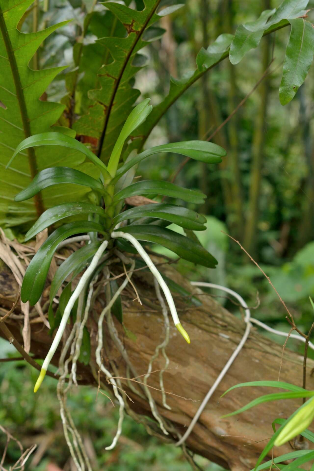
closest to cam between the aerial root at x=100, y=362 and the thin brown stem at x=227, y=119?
The aerial root.
